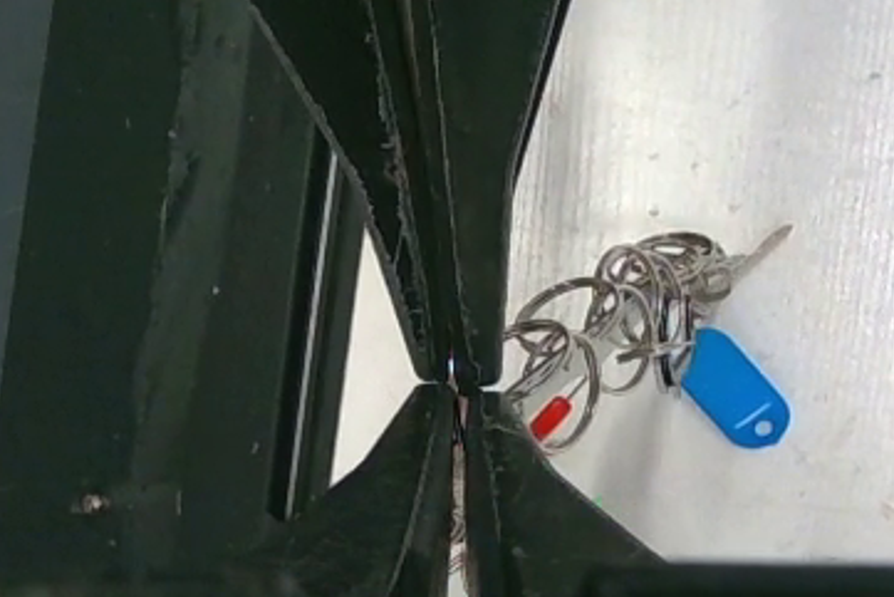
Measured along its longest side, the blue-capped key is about 38 millimeters.
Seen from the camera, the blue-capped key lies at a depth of 315 millimeters.
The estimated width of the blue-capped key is 22 millimeters.
